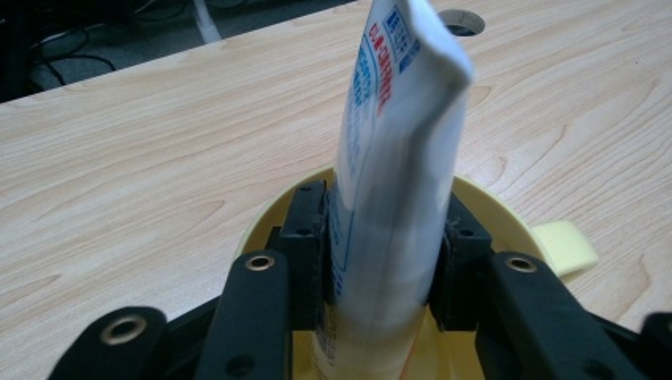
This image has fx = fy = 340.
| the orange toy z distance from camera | not in view |
